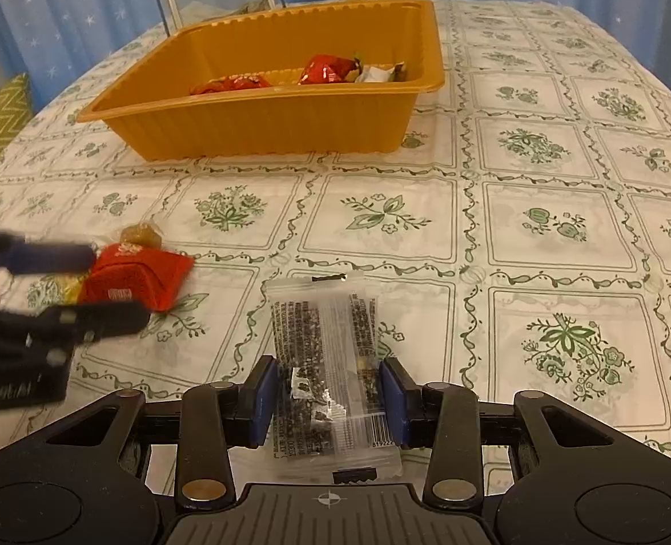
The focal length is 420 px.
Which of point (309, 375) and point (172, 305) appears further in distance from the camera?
point (172, 305)

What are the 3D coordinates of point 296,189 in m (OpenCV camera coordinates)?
(-0.025, -0.054, 0.272)

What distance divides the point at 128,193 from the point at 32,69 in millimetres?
1100

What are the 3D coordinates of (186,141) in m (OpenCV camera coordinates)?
(-0.113, -0.099, 0.300)

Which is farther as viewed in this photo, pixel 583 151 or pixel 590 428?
pixel 583 151

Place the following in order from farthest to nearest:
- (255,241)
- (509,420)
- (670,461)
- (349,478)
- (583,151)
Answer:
(583,151) > (255,241) > (349,478) > (509,420) > (670,461)

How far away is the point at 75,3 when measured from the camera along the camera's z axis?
0.747 metres

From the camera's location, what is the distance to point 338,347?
0.143 meters

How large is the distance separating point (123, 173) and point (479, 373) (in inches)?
12.36

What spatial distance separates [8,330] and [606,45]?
639 millimetres

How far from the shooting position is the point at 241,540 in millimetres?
47

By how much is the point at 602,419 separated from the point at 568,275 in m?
0.080

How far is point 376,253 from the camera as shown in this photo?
8.82 inches

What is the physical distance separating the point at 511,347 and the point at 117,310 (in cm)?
17.6

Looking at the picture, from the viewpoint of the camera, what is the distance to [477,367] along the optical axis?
170 millimetres

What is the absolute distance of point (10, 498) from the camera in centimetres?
4.4

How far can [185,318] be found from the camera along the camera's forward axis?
8.27 inches

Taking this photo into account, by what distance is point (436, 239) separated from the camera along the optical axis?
226 millimetres

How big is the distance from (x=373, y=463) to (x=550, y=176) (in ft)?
0.719

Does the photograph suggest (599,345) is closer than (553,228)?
Yes

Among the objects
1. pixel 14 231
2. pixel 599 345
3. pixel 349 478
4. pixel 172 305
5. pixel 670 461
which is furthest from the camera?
pixel 14 231

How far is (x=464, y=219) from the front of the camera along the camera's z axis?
0.233 meters

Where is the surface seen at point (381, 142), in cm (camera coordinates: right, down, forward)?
(3.1, -8.7, 27.9)
